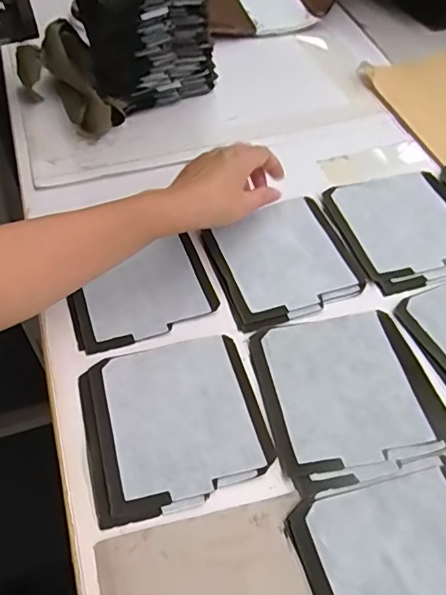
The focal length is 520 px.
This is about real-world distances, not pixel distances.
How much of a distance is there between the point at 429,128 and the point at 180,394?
1.515 feet

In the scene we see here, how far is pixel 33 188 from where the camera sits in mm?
574

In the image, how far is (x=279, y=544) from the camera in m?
0.34

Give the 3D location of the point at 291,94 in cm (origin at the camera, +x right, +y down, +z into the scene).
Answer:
(8.6, -25.8, 70.5)

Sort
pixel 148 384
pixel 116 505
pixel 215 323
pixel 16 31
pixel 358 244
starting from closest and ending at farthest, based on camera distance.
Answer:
pixel 116 505 → pixel 148 384 → pixel 215 323 → pixel 358 244 → pixel 16 31

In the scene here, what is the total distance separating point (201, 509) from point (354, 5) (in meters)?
0.77

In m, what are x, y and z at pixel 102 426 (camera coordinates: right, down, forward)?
(-0.095, 0.102, 0.395)

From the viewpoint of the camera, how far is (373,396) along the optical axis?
1.385 ft

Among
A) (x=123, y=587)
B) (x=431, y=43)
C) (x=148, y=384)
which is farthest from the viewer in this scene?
(x=431, y=43)

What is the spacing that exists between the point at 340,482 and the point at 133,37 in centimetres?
52.7

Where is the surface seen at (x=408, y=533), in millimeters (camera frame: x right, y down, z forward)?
(125, 160, 348)

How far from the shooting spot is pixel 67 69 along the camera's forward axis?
0.69m

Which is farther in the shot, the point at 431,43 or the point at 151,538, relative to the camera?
the point at 431,43

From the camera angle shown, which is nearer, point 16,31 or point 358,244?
point 358,244

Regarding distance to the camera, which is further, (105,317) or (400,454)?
(105,317)

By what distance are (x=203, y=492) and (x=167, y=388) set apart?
0.09m

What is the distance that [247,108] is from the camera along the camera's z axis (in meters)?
0.68

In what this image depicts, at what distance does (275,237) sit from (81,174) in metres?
0.23

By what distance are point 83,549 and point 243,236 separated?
1.044ft

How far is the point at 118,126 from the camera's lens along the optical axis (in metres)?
0.66

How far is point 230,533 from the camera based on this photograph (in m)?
0.35

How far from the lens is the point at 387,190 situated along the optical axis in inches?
23.01

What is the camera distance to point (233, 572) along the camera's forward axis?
328 mm
